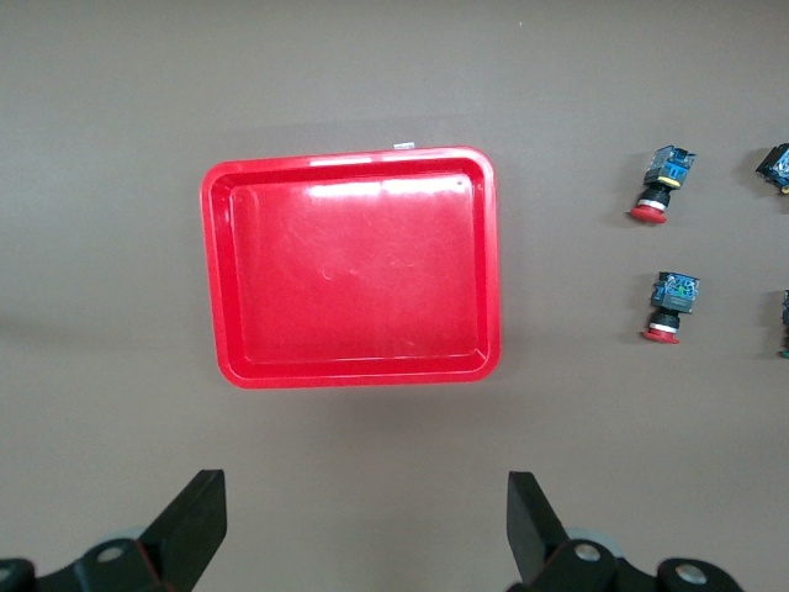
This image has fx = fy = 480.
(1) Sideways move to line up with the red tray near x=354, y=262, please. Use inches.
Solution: Approximately 1.7 in left.
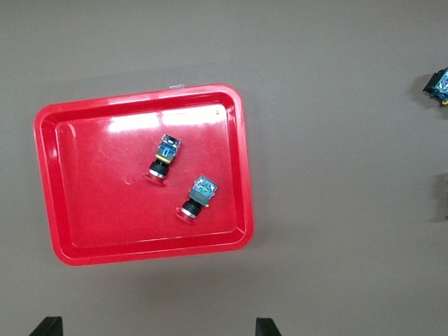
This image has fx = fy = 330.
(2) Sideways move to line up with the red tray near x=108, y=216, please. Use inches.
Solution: Approximately 4.5 in left.
